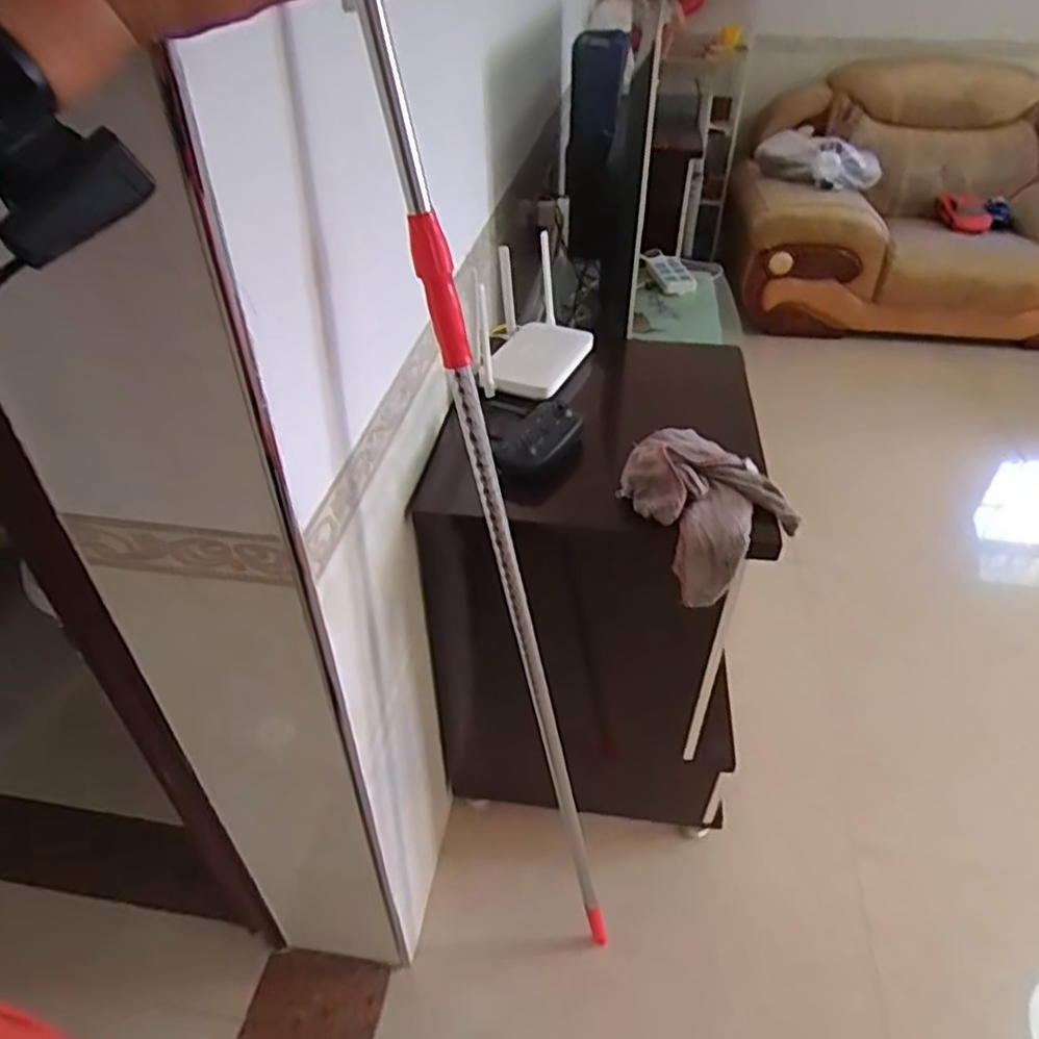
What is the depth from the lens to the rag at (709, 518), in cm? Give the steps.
Edges: (633, 446), (740, 567)
Actual size across the line of sight ~ 19.8 cm
Size in the image = sqrt((740 - 633)**2 + (567 - 446)**2) = 162 px
Focal length ~ 710 px
Distance = focal length * actual size / size in the image = 710 * 19.8 / 162 = 86.8 cm
